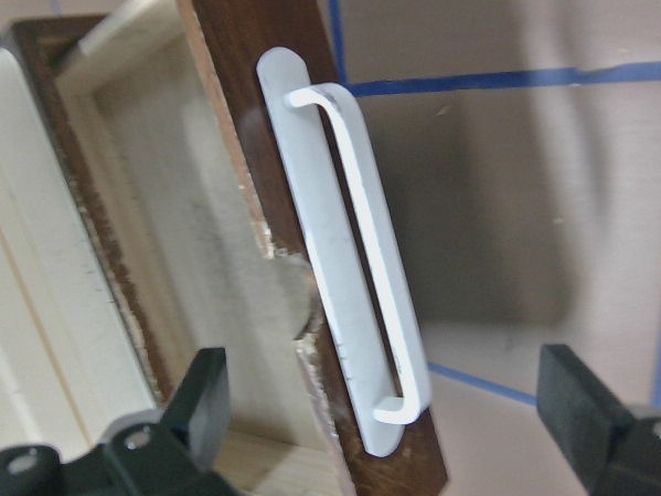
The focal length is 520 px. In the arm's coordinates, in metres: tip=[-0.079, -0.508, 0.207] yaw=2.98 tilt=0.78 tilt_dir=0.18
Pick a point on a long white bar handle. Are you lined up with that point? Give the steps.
Long white bar handle: at (289, 93)
Going straight down, the gripper lands at: (620, 177)
Offset right in the image ≈ -0.089 m
Offset up in the image ≈ 0.062 m
Image right, in the arm's axes = (cos(yaw), sin(yaw)) = (cos(2.98), sin(2.98)) = (-0.987, 0.161)
Image up, in the arm's axes = (-sin(yaw), cos(yaw)) = (-0.161, -0.987)
Move = offset right · image right + offset up · image up = -0.089 · (-0.987, 0.161) + 0.062 · (-0.161, -0.987) = (0.078, -0.076) m
Target = tip + move = (-0.079, -0.508) + (0.078, -0.076) = (-0.001, -0.584) m
Distance to move = √(0.078² + (-0.076)²) = 0.109 m
Lined up (within 0.02 m)? 0.109 ≥ 0.02, so no
